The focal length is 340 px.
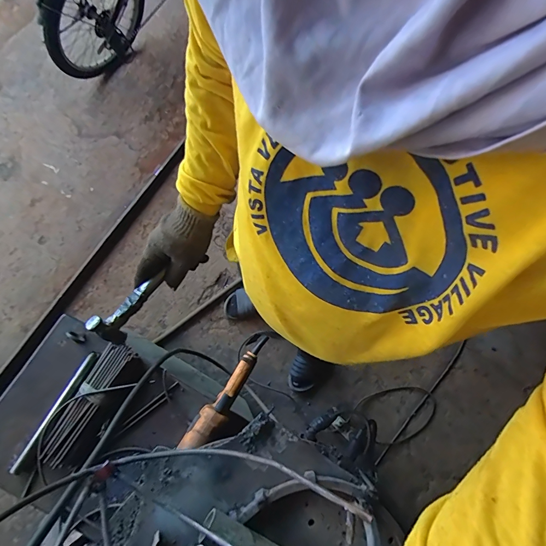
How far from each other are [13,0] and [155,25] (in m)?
0.861

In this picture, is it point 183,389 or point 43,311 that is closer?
point 183,389

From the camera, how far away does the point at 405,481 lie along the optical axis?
3.958 feet

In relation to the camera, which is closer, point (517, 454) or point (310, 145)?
point (310, 145)

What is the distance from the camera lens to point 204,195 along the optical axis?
448mm

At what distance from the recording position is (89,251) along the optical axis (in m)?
1.238

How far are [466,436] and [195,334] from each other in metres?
1.089

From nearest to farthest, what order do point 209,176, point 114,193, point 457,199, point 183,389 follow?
point 457,199 < point 209,176 < point 183,389 < point 114,193

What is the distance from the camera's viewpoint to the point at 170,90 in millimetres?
1457

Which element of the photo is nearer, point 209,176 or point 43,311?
point 209,176

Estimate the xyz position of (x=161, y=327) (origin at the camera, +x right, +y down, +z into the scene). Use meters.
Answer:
(-0.403, 0.198, 1.227)

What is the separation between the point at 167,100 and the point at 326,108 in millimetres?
1514

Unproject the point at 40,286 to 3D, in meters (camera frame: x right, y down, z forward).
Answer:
(-0.845, 0.049, 1.240)

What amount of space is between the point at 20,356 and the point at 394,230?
1342 mm

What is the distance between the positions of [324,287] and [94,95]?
5.400 feet

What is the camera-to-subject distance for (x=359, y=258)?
9.98 inches

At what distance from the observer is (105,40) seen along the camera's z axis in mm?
1345

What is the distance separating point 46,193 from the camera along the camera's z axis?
1326 mm

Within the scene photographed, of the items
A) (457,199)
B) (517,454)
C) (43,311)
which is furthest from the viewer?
(43,311)

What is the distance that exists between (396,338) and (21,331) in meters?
1.355

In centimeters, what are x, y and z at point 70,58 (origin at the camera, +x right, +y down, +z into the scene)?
(-77.3, -82.1, 130.2)

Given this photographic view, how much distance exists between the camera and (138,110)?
4.749 ft

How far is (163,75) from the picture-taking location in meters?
1.479
